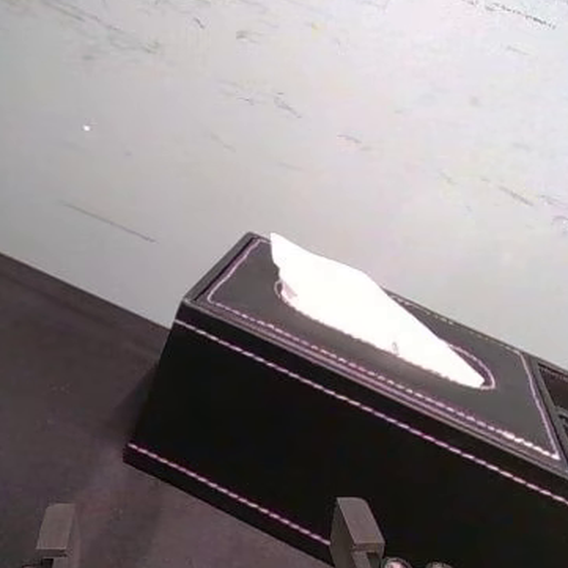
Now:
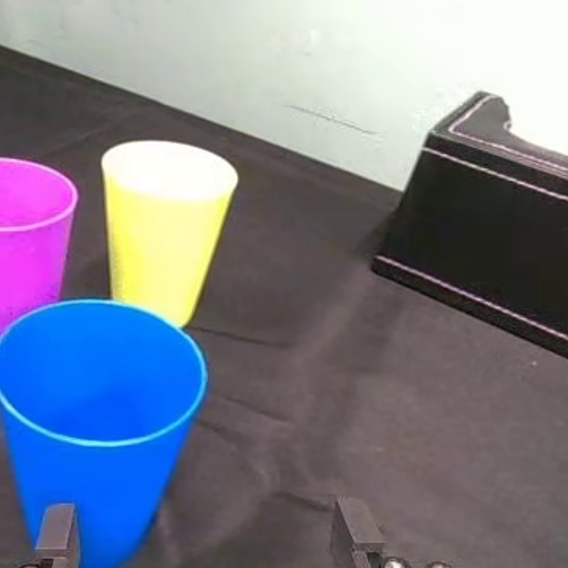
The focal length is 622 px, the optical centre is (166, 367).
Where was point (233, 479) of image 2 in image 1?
out of view
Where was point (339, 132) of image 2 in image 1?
[117, 237]
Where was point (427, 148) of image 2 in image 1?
[180, 321]
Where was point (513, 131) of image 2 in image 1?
[283, 294]
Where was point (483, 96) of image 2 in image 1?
[252, 241]
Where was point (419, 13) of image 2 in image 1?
[194, 123]
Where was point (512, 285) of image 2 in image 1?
[287, 491]
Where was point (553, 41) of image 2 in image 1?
[322, 169]
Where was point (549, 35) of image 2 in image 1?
[319, 162]
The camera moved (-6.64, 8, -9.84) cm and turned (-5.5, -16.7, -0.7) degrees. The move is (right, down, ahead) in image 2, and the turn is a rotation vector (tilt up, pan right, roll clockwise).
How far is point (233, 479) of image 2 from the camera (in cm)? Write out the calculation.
In image 1: out of view, so can't triangulate
Depth ≈ 26.2 cm
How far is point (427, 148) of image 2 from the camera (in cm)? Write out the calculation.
In image 1: (180, 321)
Lens distortion: small
With the camera's turn undone = (180, 321) rotated by (5.5, 16.7, 0.7) degrees = (370, 257)
Parallax in y = 257 − 148 = 109 px
Pixels from centre = 257 − 367 = -110 px
Depth = (focal length × move down − pixels from centre × move ahead) / parallax = (622 × 8 − (-110) × (-9.84)) / 109 = (4976 − 1082.4) / 109 = 3893.6 / 109 = 35.7 cm
